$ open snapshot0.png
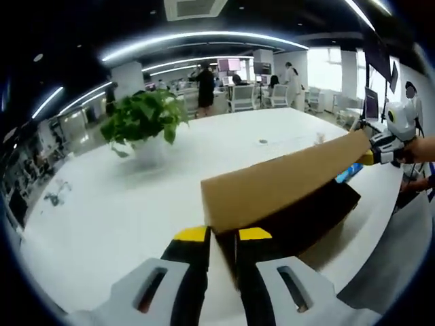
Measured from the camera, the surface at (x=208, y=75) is 2.40 m away.
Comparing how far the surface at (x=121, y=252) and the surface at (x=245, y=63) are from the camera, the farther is the surface at (x=245, y=63).
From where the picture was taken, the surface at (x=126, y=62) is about 3.41 m away.
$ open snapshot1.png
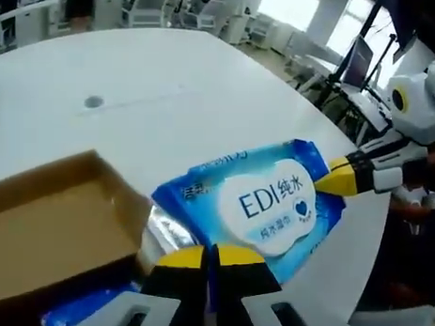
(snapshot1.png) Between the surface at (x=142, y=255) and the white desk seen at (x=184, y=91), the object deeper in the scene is the white desk seen at (x=184, y=91).
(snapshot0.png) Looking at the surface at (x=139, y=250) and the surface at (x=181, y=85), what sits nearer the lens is the surface at (x=139, y=250).
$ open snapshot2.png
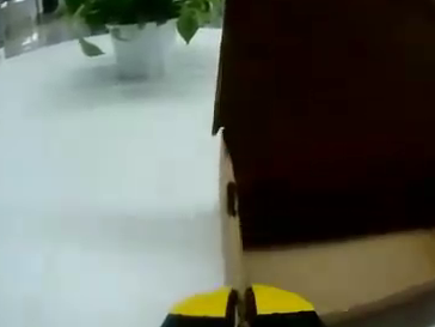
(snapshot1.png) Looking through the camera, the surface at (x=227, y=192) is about 0.14 m away.
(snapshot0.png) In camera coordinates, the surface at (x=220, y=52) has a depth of 4.84 m.
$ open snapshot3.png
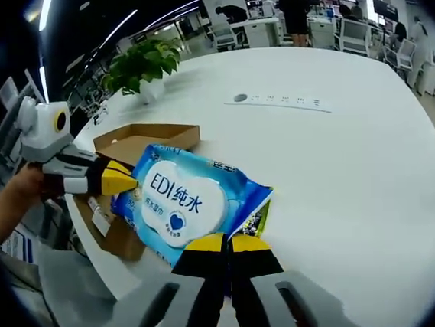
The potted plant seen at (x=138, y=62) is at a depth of 0.49 m.
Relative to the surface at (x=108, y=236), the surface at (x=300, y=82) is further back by 0.21 m.
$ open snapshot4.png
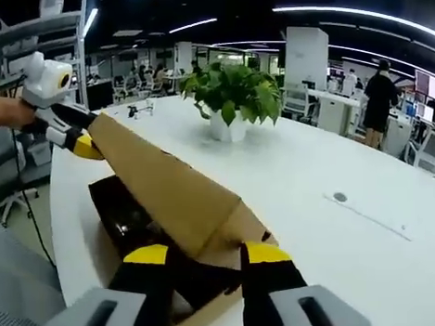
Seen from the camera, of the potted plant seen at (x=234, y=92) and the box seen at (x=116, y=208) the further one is the potted plant.
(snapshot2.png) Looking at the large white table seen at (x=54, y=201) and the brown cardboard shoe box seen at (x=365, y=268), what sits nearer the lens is the brown cardboard shoe box.
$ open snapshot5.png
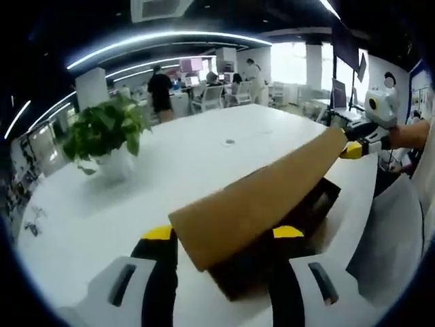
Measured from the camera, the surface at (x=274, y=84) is 4.16 m away.
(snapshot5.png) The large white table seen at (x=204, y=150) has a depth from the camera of 0.58 m.
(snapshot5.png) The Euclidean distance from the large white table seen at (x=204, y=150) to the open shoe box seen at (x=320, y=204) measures 0.46 m.
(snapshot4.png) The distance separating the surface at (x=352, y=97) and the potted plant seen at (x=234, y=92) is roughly 5.01 m.
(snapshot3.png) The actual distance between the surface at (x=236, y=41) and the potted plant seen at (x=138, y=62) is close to 2.83 m.
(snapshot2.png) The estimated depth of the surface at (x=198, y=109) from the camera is 0.42 m.
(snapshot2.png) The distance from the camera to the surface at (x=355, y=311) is 0.11 m.
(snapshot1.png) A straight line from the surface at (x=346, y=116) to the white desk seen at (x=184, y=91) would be 1.94 m long.
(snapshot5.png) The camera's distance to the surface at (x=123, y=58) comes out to 3.25 m.
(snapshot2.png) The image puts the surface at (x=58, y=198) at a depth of 0.26 m.
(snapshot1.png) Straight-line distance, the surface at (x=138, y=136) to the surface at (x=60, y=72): 0.34 m.
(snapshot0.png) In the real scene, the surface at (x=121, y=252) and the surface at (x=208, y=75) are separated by 2.88 m, point to point.
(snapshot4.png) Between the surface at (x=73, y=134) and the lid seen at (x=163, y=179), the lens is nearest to the lid seen at (x=163, y=179).
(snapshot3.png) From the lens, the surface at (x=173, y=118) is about 0.49 m away.
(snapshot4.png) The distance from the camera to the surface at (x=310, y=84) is 4.57 m.
